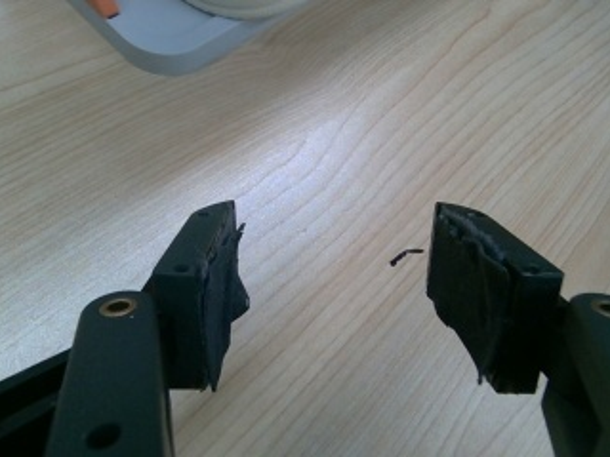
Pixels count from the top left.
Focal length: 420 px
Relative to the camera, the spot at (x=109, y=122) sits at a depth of 0.159 meters.
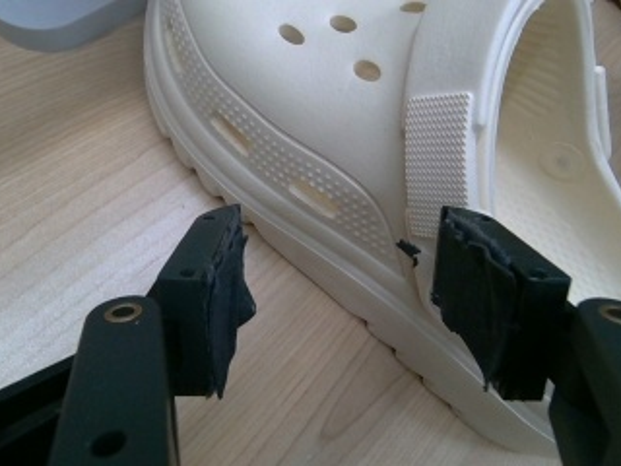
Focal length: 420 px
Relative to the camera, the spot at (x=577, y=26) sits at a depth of 0.133 meters.
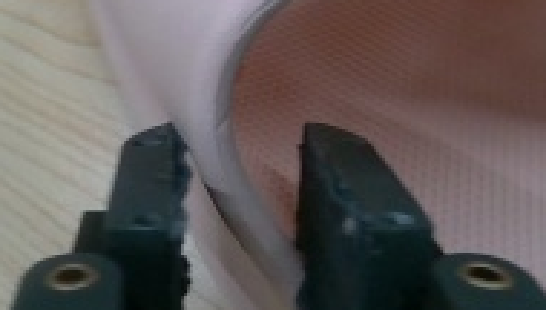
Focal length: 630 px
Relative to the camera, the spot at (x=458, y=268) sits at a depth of 0.076 meters.
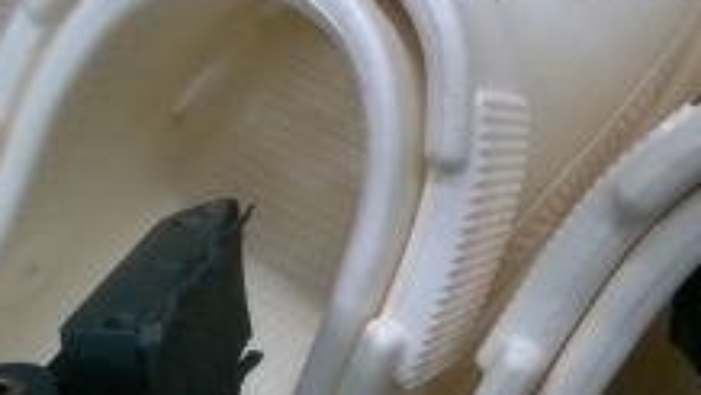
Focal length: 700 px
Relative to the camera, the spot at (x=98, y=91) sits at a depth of 0.127 meters.
